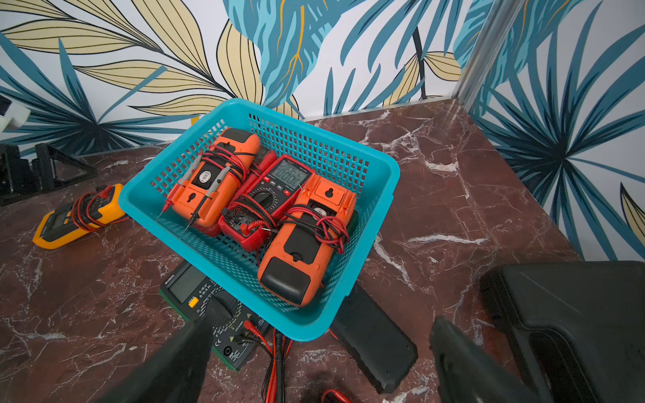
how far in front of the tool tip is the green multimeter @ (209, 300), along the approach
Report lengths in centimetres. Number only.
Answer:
16.5
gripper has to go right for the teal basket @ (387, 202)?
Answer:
yes
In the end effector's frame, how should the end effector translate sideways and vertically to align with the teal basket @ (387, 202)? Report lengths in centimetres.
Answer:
9.2 to the right, then 5.2 down
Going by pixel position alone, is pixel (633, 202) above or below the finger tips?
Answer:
above
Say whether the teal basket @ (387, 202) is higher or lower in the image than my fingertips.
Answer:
higher
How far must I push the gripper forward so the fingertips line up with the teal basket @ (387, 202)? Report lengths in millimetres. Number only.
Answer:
207
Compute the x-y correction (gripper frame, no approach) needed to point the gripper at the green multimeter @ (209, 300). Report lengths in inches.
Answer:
6.1 to the left, then 7.0 down
